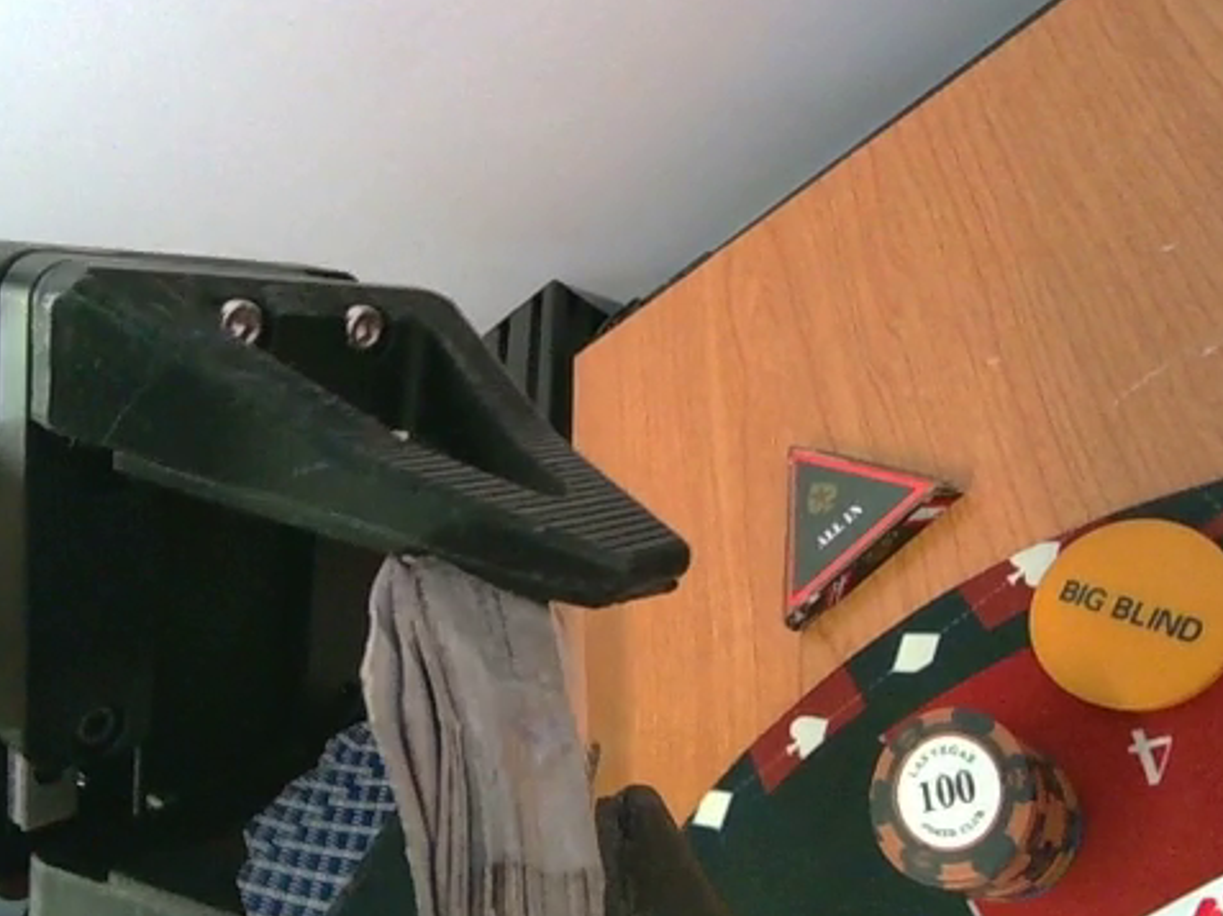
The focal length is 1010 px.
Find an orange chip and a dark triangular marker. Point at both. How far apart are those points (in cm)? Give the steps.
Orange chip: at (1142, 604), depth ~ 24.2 cm
Dark triangular marker: at (857, 511), depth ~ 31.9 cm
Gap across the image ~ 4.9 cm
Depth gap = 31.9 - 24.2 = 7.7 cm
Total distance = sqrt(gap across the image**2 + depth gap**2) = sqrt(4.9**2 + 7.7**2) = 9.1 cm
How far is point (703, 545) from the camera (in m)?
0.384
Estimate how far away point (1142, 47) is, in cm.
31.9
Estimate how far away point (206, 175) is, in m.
0.526
